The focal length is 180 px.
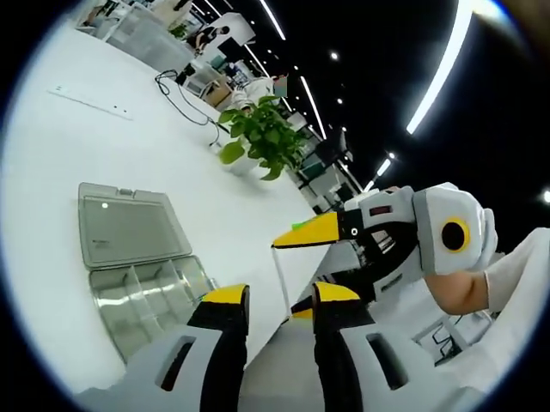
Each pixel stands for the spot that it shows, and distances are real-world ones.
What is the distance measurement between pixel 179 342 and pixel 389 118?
13.380 feet

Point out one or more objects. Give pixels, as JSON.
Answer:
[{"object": "short clear divider", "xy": [280, 283]}]

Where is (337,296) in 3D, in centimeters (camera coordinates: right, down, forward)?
(3.3, 5.2, 8.9)

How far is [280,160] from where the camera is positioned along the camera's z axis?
2.035 feet

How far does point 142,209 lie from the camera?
211 mm

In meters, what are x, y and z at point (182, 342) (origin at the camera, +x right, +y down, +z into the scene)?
(-0.039, 0.056, 0.049)

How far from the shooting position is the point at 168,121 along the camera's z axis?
0.45 m

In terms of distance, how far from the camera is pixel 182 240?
0.24 metres

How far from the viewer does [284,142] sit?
1.966 feet

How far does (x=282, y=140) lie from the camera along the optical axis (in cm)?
59.3

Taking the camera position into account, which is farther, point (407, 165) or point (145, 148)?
point (407, 165)

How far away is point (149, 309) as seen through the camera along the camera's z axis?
13.0 centimetres

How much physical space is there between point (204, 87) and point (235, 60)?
4.003ft

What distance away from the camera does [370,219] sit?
0.13 metres

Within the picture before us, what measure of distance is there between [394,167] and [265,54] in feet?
16.12

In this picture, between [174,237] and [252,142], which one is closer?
[174,237]

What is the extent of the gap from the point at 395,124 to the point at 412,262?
3.90 m

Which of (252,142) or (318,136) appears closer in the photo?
(252,142)
